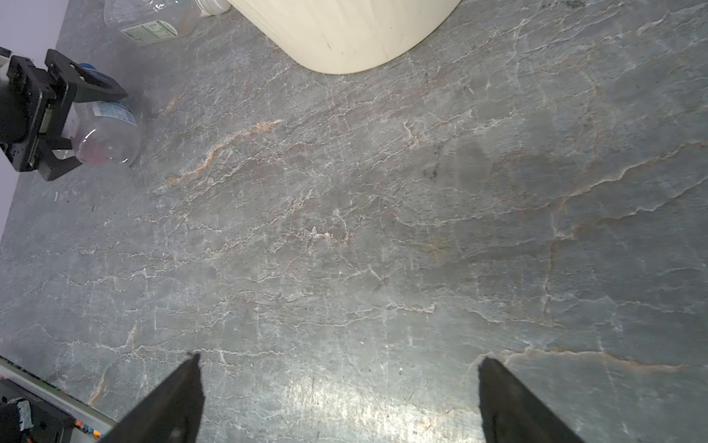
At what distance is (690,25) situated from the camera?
190 millimetres

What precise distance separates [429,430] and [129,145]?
434 millimetres

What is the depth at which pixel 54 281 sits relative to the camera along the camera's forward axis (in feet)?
1.455

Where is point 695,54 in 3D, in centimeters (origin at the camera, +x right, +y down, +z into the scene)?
(19.8, -9.2, 18.8)

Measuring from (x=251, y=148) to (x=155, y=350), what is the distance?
0.220 metres

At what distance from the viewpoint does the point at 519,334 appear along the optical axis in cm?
20.6

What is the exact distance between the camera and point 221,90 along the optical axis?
1.164 feet

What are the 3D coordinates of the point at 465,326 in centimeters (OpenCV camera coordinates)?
(7.2, 6.3, 21.9)

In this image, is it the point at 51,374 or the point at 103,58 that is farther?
the point at 103,58

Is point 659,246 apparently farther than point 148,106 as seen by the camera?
No

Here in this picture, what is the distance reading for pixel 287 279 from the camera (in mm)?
280

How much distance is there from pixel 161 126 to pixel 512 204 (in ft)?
1.334

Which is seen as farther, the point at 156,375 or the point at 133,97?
the point at 133,97

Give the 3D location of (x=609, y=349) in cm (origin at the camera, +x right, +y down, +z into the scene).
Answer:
(13.9, 6.5, 18.8)

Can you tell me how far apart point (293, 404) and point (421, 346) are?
0.113m

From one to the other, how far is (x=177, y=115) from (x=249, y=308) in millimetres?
251

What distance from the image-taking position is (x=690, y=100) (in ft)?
0.610

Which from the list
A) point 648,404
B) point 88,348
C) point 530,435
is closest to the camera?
point 530,435

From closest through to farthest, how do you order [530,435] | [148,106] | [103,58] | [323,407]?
[530,435] → [323,407] → [148,106] → [103,58]

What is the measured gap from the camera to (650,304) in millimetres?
184

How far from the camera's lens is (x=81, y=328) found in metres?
0.397

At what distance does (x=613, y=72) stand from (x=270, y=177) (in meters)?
0.269

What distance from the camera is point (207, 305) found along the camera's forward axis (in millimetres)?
314
